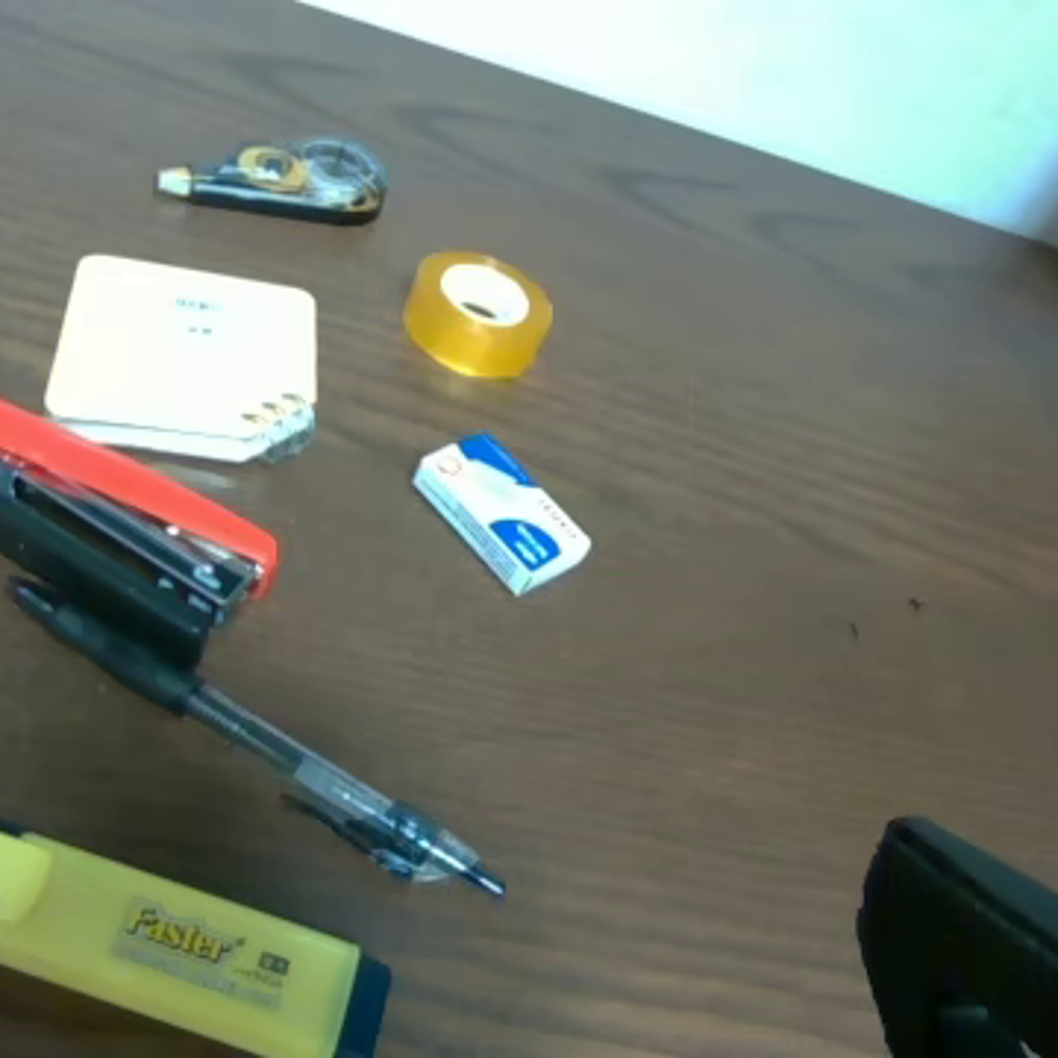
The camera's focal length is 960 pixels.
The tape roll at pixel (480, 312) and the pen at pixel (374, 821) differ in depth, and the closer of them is the pen.
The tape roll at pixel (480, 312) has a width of 52 millimeters.
